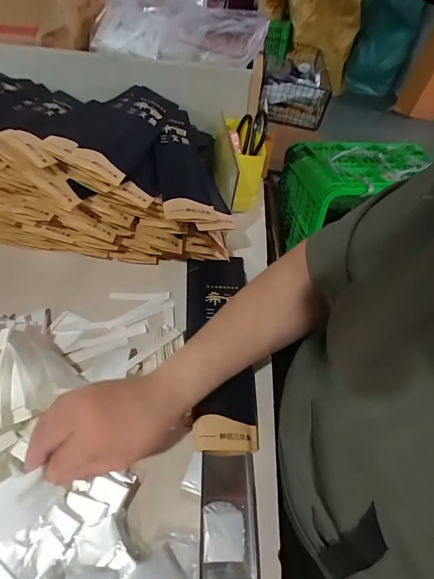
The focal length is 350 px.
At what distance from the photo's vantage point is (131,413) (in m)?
0.311

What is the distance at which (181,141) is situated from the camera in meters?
0.574

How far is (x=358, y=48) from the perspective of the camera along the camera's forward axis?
2.260m

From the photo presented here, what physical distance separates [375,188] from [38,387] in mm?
714

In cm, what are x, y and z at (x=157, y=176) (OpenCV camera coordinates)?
(-10.6, -20.1, 61.9)

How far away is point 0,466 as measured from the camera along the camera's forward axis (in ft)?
1.131

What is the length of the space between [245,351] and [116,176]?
0.946ft

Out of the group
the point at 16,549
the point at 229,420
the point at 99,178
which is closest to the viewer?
the point at 16,549

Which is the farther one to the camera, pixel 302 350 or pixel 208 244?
pixel 208 244

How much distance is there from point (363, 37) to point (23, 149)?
8.563 ft

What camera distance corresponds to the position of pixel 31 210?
505mm

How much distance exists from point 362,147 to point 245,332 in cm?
80.2

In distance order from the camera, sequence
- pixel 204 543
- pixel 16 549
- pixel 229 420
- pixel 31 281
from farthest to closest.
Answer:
pixel 31 281 > pixel 229 420 > pixel 204 543 > pixel 16 549

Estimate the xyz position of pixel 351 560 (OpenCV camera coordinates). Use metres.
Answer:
(0.116, 0.233, 0.301)

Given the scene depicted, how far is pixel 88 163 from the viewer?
0.452m

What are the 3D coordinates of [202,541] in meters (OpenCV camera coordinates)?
(-0.014, 0.245, 0.338)

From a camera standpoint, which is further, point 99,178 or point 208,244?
point 208,244

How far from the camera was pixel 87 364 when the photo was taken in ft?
1.479

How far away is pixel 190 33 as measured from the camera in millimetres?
604

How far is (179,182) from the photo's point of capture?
2.119ft

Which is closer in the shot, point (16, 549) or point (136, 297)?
point (16, 549)

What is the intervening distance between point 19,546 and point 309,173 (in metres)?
0.880

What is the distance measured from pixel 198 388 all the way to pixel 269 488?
6.03 inches
